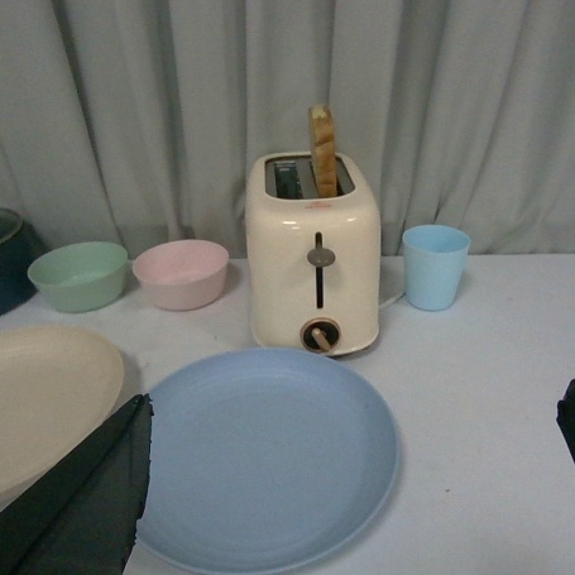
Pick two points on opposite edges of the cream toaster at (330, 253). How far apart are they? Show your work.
Physical size ≈ 12.4 cm
Edges: (248, 253), (379, 253)
Size in the image = 379 - 248 = 131 px
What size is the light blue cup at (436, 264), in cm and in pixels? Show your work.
Physical size ≈ 10.3 cm
Edges: (436, 225), (436, 310)
Size in the image = 310 - 225 = 85 px
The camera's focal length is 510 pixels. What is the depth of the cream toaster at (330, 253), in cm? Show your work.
Distance from the camera = focal length × physical size / size in the image = 510 × 12.4 / 131 = 48.3 cm
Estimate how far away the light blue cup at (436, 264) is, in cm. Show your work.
Distance from the camera = focal length × physical size / size in the image = 510 × 10.3 / 85 = 61.8 cm
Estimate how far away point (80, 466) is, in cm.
7.9
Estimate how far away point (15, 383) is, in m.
0.496
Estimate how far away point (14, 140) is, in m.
0.602
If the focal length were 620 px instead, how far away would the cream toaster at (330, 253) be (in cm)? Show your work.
Distance from the camera = focal length × physical size / size in the image = 620 × 12.4 / 131 = 58.7 cm
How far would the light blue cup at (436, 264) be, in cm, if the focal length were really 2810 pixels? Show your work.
Distance from the camera = focal length × physical size / size in the image = 2810 × 10.3 / 85 = 340.5 cm
